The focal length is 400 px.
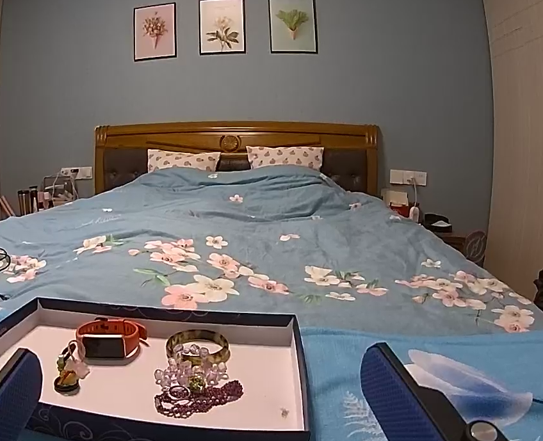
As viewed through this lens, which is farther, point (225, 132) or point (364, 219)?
point (225, 132)

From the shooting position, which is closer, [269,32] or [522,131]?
[522,131]

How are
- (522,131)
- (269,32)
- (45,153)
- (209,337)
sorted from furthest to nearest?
1. (45,153)
2. (269,32)
3. (522,131)
4. (209,337)

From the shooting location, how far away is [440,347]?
0.382 m

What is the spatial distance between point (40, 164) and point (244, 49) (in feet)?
5.422

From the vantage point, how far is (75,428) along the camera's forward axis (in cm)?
21.4

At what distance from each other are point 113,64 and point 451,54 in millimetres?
2242

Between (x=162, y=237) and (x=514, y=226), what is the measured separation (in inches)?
82.86

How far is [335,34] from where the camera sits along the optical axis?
7.434 ft

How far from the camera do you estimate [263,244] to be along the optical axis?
1112mm

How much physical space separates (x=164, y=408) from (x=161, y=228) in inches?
32.40

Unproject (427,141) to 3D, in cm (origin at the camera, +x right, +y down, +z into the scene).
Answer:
(101.3, -50.7, 235.6)

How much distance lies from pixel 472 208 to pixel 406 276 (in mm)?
1826

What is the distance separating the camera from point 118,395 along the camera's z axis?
0.280 metres

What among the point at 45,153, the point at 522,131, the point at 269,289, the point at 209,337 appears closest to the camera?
the point at 209,337

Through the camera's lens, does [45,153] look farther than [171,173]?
Yes

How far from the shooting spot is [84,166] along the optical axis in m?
2.465

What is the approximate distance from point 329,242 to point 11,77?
8.769 feet

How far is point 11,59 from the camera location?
7.673 ft

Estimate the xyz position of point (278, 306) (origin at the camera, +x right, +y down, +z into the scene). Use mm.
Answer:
(13, 143, 647)

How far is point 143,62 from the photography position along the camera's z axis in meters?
2.334

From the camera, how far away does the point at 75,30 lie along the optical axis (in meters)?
2.296

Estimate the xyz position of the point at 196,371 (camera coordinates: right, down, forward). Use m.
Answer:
(-0.063, 0.133, 0.323)
